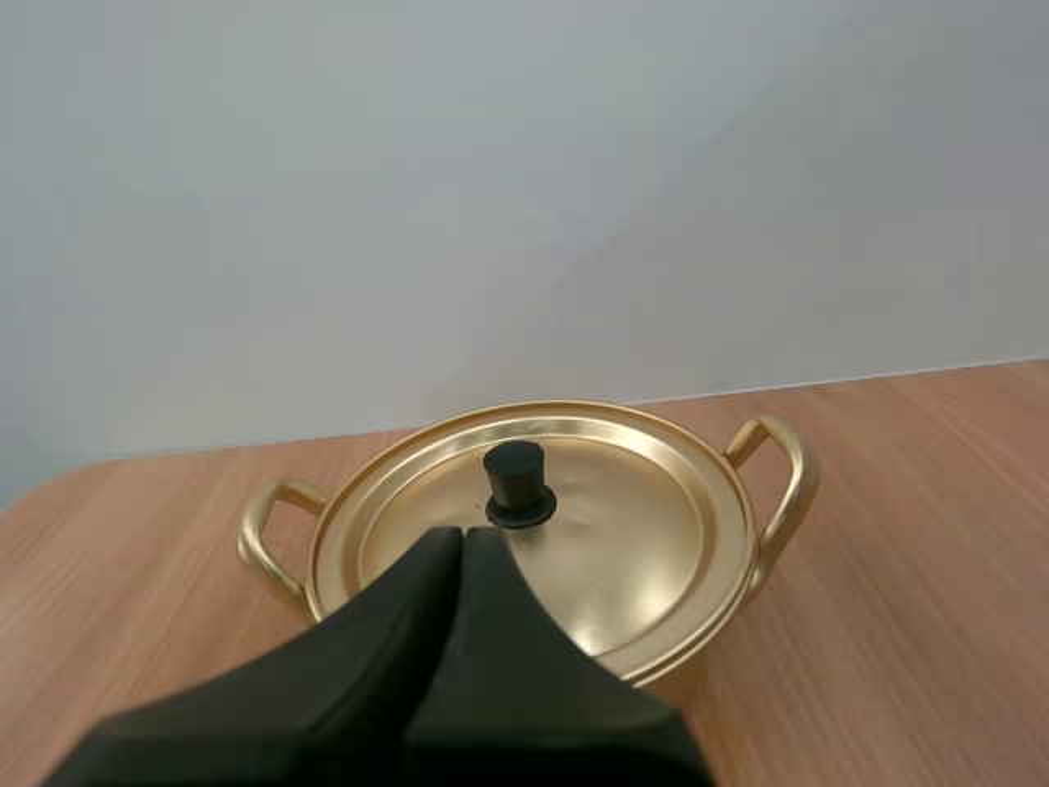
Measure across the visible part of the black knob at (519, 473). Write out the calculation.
Physical span ~ 3.0 cm
Edges: (518, 441), (521, 526)
Apparent span = sqrt((521 - 518)**2 + (526 - 441)**2) = 85 px
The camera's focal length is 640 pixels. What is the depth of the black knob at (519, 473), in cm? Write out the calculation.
Depth = focal length * physical span / apparent span = 640 * 3.0 / 85 = 22.6 cm
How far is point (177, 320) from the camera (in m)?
0.397
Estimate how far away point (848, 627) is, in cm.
26.7
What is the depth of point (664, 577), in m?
0.198
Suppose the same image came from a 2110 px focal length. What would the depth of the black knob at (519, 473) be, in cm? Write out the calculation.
Depth = focal length * physical span / apparent span = 2110 * 3.0 / 85 = 74.5 cm
